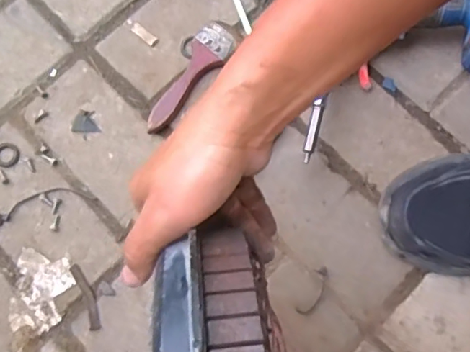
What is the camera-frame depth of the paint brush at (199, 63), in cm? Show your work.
Opposite edges: (230, 31), (146, 125)
Real size parallel to the image plane ≈ 12.8 cm
Size in the image = sqrt((230 - 146)^2 + (125 - 31)^2) = 126 px
Focal length ≈ 530 px
Distance from the camera = focal length * real size / size in the image = 530 * 12.8 / 126 = 53.8 cm
